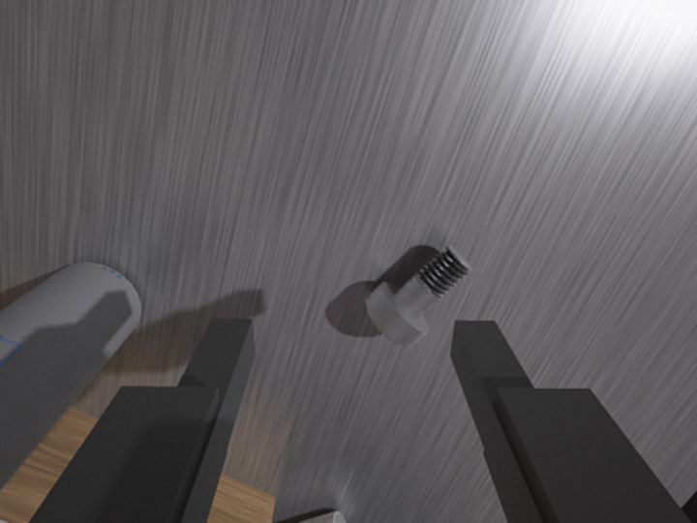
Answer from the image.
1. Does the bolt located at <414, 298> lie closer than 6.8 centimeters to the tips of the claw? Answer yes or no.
no
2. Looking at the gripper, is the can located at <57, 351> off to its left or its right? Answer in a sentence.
To center on the can located at <57, 351>, the arm must translate left.
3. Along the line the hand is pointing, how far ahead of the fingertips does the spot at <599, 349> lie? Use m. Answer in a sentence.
For the fingertips to be even with the spot at <599, 349>, the arm must advance 0.108 meters.
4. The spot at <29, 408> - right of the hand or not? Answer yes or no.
no
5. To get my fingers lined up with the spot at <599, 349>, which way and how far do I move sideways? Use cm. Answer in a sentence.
For the fingers to line up with the spot at <599, 349>, the hand should shift 16.4 centimeters to the right.
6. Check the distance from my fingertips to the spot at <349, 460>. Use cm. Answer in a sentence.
The gap between the jaw tips and the spot at <349, 460> is about 21.2 centimeters.
